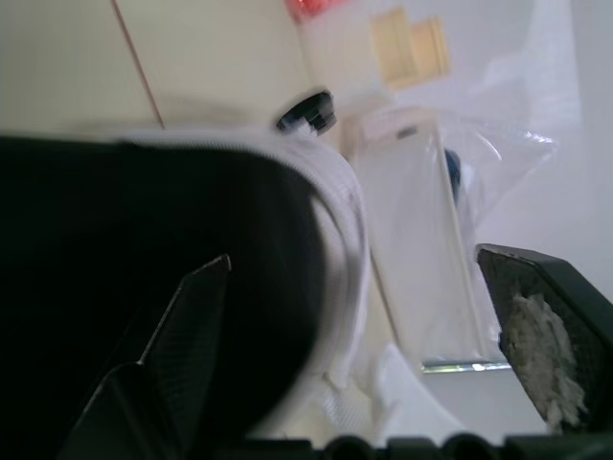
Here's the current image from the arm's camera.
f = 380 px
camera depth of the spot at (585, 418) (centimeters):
6
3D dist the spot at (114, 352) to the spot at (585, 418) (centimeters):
8
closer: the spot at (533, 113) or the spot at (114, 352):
spot at (114, 352)
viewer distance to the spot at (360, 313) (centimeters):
11
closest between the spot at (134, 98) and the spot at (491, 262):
spot at (491, 262)
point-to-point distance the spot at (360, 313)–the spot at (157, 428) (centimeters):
6
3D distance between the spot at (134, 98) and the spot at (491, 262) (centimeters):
13
